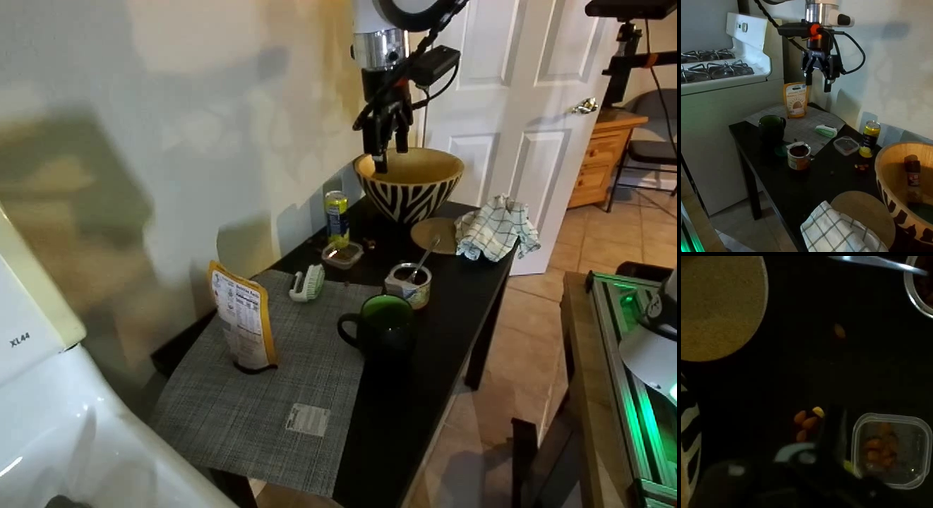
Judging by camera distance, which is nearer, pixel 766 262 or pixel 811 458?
pixel 811 458

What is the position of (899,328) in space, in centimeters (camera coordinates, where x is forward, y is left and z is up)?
(43.0, -10.3, 6.0)

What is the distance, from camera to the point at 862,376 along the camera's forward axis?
0.457 meters

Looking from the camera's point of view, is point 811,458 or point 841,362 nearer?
point 811,458

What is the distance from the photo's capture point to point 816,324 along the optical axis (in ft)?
1.492

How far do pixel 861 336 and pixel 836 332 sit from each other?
2.8 centimetres

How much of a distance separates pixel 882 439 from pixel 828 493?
15.02 inches

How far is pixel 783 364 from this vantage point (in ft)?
1.569

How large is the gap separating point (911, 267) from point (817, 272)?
0.405 feet

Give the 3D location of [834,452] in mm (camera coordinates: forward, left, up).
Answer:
(128, -9, -23)

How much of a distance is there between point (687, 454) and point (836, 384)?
181 mm

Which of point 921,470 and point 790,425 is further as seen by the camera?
point 790,425

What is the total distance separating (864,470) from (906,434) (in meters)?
0.070

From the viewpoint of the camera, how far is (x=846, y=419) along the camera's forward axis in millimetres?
476

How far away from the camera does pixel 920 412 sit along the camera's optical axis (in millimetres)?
450

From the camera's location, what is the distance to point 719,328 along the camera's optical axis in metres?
0.476

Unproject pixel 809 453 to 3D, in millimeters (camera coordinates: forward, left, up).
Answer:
(119, -1, -21)

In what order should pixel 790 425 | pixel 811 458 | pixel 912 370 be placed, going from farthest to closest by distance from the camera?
pixel 790 425, pixel 912 370, pixel 811 458

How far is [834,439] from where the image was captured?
0.131 metres

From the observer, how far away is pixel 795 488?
113mm

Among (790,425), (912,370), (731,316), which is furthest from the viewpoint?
(790,425)

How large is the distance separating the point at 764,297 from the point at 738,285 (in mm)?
30

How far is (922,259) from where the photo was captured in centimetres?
36.3
